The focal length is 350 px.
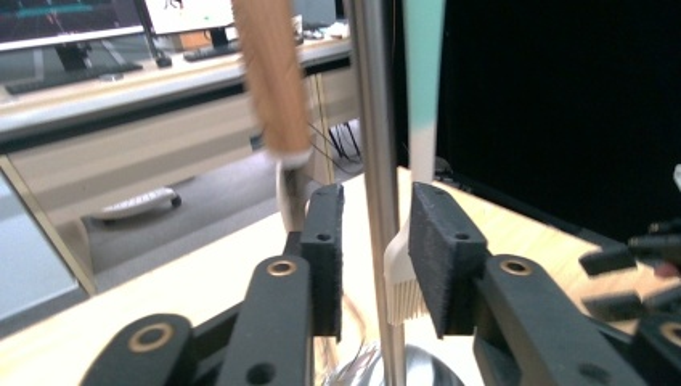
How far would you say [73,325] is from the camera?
44.3 cm

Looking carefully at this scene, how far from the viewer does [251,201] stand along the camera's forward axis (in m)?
1.839

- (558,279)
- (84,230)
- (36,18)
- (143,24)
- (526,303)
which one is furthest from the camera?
(84,230)

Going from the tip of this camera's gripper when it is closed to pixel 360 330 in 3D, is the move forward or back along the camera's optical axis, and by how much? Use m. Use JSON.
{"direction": "forward", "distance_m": 0.277}

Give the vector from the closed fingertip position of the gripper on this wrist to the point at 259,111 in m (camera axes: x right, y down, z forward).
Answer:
(-0.038, -0.030, 0.010)

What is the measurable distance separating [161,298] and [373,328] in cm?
28.9

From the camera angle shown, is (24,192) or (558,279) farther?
(24,192)

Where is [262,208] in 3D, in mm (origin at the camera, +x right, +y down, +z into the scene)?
(-397, 75, 1766)

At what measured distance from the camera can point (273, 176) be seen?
2066mm

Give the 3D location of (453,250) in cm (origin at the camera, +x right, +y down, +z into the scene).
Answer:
(2.5, 1.2, 7.6)

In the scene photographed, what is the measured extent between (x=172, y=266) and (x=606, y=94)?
121.2 centimetres

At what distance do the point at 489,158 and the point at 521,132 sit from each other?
0.658ft

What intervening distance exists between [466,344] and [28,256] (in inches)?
56.56

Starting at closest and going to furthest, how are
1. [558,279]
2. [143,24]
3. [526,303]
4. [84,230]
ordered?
[526,303], [558,279], [143,24], [84,230]

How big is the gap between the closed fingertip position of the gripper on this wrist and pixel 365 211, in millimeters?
485

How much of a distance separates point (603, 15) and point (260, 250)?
110.3cm

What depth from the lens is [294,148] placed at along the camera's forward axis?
12.7 centimetres

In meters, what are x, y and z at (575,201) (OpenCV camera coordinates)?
(0.836, 0.030, 1.233)

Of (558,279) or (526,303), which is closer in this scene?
(526,303)

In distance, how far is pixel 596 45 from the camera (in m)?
0.988

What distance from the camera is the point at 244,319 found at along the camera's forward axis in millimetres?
57

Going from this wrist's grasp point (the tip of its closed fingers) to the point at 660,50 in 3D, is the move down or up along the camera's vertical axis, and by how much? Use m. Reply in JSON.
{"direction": "up", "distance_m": 0.362}

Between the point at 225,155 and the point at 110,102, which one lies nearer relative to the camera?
the point at 110,102

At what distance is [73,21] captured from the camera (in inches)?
52.16

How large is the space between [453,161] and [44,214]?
64.74 inches

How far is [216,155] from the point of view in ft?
4.817

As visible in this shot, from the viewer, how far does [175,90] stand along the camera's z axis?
1.209m
